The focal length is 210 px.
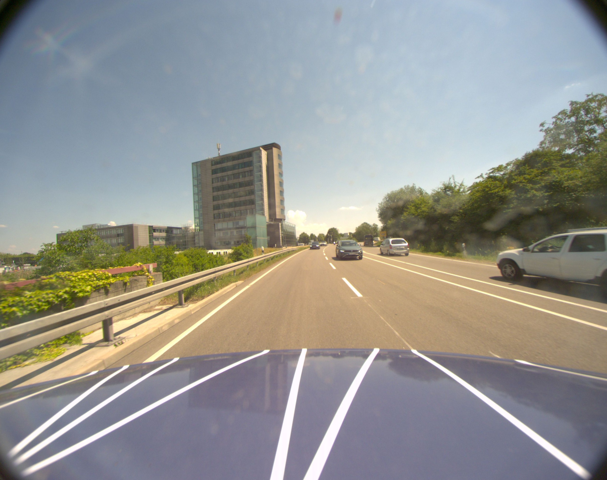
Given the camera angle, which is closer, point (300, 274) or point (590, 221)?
point (300, 274)

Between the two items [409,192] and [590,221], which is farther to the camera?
[409,192]

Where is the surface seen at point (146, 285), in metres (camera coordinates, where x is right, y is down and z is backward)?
(-4.01, 1.08, -5.42)

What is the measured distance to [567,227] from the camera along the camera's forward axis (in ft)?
44.6

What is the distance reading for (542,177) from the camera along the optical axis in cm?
1475

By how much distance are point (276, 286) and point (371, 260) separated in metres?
9.72

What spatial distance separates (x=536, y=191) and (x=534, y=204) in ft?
4.19

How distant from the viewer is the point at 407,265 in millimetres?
12513

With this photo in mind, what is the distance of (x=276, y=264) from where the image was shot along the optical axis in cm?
1583

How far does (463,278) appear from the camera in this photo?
8.38 meters

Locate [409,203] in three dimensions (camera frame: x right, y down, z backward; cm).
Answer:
(2000, -739, -4077)

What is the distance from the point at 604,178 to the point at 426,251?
14.4 m

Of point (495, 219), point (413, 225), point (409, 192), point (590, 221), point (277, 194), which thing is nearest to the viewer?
point (590, 221)

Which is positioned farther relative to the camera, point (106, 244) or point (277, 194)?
point (277, 194)

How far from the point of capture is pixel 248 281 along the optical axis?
374 inches

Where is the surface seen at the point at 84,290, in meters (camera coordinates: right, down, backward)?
(-4.19, 0.91, -4.05)

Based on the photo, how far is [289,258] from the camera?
21.3m

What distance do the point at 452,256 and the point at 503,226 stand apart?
14.0 ft

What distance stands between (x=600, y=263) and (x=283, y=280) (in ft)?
29.6

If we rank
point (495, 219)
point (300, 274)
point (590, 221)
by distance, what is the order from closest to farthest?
point (300, 274)
point (590, 221)
point (495, 219)

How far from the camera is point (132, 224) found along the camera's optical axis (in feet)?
258

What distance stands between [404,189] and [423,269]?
38.5m

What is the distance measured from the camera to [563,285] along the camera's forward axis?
5655 millimetres
